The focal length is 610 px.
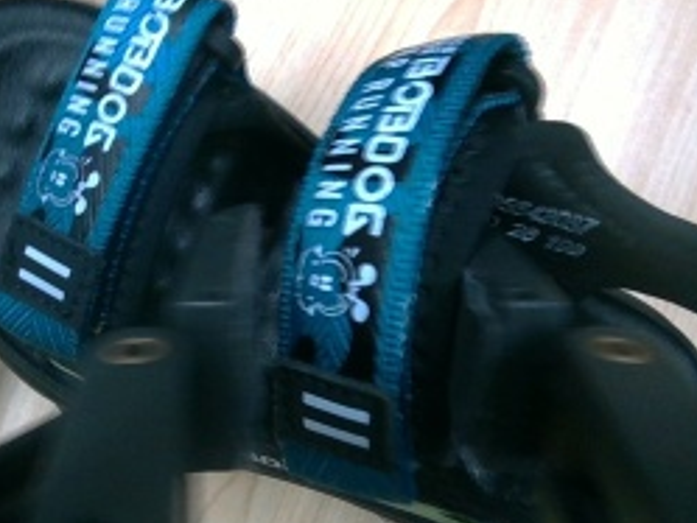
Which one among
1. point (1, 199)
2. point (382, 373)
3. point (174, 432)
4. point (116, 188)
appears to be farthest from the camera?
point (1, 199)

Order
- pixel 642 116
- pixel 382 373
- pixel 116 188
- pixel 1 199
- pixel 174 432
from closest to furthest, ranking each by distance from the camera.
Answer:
pixel 174 432 → pixel 382 373 → pixel 116 188 → pixel 1 199 → pixel 642 116

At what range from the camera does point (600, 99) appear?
0.579ft

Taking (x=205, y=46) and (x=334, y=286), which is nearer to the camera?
(x=334, y=286)

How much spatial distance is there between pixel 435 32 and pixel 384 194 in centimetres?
9.9

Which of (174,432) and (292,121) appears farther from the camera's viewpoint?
(292,121)

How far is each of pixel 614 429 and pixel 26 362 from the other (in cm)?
12.3

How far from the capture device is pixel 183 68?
0.12 metres

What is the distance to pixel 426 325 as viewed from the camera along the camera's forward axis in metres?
0.09

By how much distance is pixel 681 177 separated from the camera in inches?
6.98

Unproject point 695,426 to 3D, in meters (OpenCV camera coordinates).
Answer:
(0.035, 0.017, 0.064)

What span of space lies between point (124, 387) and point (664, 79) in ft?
0.57

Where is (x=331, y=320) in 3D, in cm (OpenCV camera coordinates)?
(-0.3, 0.9, 9.0)

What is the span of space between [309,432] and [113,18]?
0.08 meters

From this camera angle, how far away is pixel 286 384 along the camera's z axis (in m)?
0.09

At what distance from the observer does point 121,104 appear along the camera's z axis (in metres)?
0.11

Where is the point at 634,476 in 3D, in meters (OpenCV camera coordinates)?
(0.027, 0.020, 0.059)

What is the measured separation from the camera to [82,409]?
0.207 ft

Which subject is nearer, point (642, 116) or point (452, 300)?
point (452, 300)

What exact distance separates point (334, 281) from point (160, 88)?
5.5cm

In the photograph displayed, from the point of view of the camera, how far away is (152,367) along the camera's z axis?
71 millimetres

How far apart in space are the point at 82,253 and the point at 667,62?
0.17m

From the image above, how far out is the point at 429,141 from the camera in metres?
0.09
